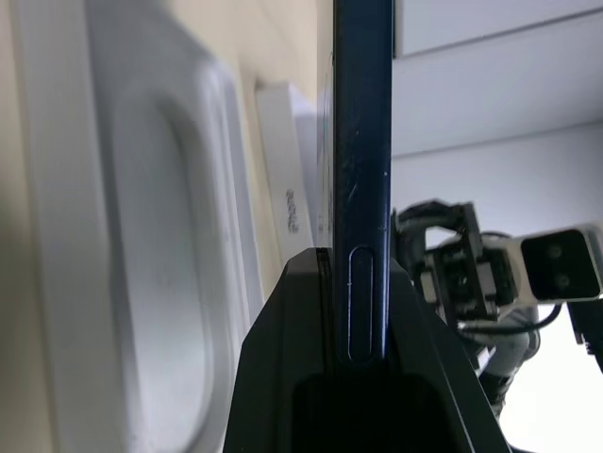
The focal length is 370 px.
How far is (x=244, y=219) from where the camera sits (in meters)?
0.216

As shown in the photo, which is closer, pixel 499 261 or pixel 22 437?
pixel 22 437

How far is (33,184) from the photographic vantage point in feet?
0.325

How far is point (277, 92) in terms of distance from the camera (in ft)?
0.975

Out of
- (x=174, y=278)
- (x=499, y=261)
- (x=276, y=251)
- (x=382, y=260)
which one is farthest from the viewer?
(x=276, y=251)

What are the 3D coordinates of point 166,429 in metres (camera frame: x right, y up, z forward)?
(-0.050, -0.076, 0.135)

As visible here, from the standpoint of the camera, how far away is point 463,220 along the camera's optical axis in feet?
0.772

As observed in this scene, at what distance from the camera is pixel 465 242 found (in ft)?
0.768

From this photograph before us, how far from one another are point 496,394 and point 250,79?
383 millimetres

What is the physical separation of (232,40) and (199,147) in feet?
0.388

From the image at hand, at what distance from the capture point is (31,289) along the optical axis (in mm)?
96

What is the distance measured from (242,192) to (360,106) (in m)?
0.164

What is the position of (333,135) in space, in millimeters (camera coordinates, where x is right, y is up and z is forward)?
(5, 15, 61)

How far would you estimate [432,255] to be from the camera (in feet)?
0.799

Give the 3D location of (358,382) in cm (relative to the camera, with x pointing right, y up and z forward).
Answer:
(0.9, -2.5, 5.9)

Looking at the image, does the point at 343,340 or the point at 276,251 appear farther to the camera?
the point at 276,251

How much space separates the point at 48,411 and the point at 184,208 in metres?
0.095

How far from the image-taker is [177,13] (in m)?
0.185

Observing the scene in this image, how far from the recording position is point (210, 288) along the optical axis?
0.180 meters

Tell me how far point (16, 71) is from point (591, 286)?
272 mm

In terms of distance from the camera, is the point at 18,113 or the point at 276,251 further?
the point at 276,251

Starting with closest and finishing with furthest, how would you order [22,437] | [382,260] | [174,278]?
[382,260] < [22,437] < [174,278]

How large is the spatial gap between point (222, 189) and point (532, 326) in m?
0.230
